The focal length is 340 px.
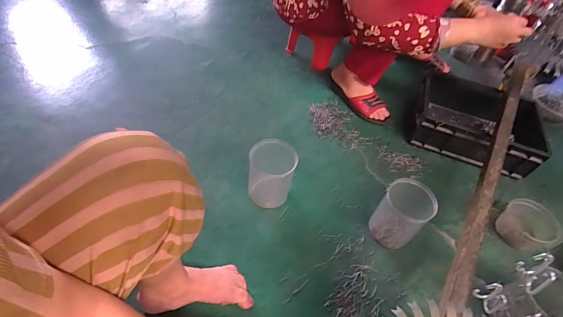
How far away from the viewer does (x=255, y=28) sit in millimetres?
1248

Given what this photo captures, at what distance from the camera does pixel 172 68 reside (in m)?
1.09

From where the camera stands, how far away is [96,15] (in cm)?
128.1

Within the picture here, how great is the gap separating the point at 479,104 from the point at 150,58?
3.490 feet

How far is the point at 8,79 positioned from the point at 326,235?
982mm

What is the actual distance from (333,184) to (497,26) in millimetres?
525

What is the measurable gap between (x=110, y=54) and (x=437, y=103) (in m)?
1.11

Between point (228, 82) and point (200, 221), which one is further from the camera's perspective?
point (228, 82)

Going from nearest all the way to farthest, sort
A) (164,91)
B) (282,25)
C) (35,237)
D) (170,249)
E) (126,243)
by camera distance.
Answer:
(35,237), (126,243), (170,249), (164,91), (282,25)

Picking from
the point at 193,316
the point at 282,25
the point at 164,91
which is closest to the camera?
the point at 193,316

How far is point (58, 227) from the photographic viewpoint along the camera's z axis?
29.8 centimetres

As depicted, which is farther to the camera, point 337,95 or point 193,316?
point 337,95

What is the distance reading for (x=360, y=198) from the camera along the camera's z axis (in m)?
0.83

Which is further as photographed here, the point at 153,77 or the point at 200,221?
the point at 153,77

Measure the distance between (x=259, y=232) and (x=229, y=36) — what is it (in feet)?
2.55

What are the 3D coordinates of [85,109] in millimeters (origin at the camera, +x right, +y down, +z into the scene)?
(-535, -133, 924)

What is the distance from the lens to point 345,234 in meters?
0.77

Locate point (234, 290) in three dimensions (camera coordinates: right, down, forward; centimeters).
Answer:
(-8.7, 24.4, 62.5)

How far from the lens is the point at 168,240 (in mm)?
374

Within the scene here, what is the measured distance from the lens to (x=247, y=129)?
984mm

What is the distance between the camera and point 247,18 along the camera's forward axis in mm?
1281

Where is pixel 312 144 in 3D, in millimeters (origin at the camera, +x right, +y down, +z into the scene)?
(88, -39, 948)

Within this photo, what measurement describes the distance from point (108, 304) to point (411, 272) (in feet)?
2.03
